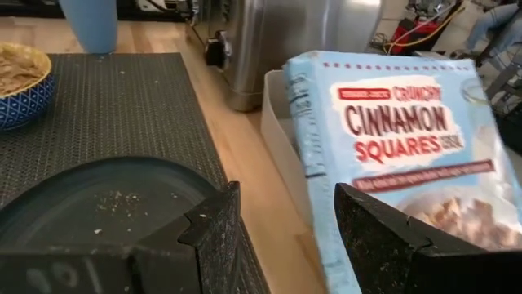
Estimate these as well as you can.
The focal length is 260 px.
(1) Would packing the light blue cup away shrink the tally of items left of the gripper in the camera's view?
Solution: yes
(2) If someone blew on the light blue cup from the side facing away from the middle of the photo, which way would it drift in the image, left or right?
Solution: right
